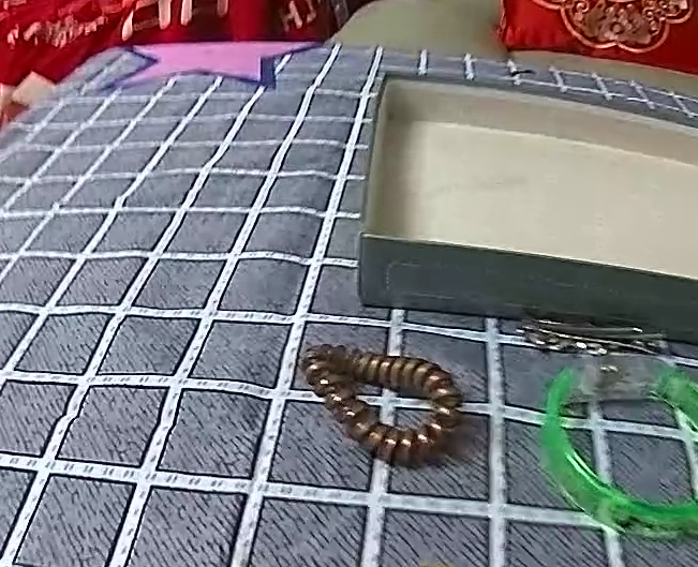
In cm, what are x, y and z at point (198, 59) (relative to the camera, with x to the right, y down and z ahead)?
(-13.2, -21.0, 57.2)

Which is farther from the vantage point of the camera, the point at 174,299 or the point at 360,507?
the point at 174,299

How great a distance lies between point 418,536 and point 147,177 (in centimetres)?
27.8

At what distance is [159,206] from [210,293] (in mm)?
89

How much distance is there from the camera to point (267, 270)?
300 mm

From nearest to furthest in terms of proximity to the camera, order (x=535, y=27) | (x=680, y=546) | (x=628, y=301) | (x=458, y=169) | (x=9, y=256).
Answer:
(x=680, y=546)
(x=628, y=301)
(x=9, y=256)
(x=458, y=169)
(x=535, y=27)

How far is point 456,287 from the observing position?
0.270 meters

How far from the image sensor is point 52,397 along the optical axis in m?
0.238

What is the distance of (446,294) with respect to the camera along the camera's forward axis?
273 mm

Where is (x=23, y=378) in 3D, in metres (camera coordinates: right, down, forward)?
(-0.133, 0.033, 0.245)

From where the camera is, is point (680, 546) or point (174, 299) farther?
point (174, 299)

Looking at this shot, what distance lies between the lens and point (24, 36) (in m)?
1.028

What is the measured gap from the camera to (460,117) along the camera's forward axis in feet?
1.436

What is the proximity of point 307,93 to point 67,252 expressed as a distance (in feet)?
0.779

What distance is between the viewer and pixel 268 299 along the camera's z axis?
283 millimetres

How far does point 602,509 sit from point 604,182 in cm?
24.5

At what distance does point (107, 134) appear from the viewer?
0.439 metres

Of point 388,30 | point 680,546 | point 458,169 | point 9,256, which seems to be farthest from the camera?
point 388,30

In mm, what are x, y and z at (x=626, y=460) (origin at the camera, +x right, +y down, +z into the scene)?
(101, 59, 218)

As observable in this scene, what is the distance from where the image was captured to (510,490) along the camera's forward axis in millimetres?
207

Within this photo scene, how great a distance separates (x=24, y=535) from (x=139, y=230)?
18.1cm

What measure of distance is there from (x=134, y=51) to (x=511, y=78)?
0.351 metres
